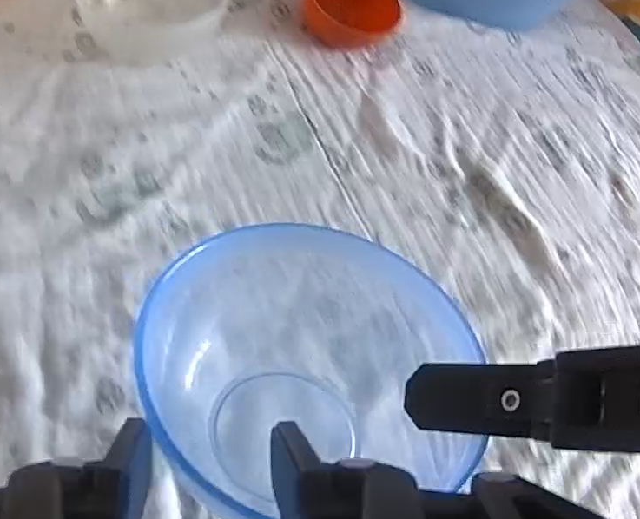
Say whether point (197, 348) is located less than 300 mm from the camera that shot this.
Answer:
Yes.
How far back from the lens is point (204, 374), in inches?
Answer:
7.1 in.
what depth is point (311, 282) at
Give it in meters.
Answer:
0.199 m.
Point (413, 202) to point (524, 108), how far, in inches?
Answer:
5.9 in.
